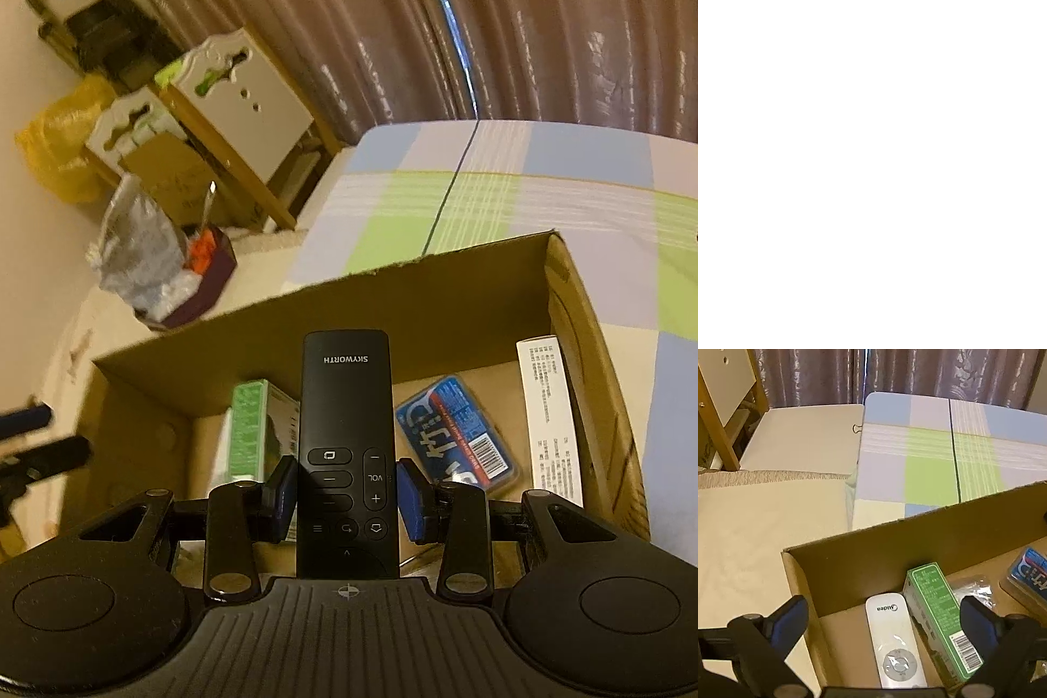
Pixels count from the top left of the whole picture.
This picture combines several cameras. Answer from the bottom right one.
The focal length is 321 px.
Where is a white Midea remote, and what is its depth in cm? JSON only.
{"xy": [895, 644], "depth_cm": 28.7}
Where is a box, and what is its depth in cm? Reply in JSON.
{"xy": [934, 529], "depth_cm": 26.4}
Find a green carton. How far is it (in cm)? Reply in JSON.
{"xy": [941, 619], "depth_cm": 26.5}
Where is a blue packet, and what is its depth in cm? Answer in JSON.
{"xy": [1039, 585], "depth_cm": 31.8}
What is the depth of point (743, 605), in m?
0.59
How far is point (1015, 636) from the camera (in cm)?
8.4
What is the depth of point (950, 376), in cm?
142.5
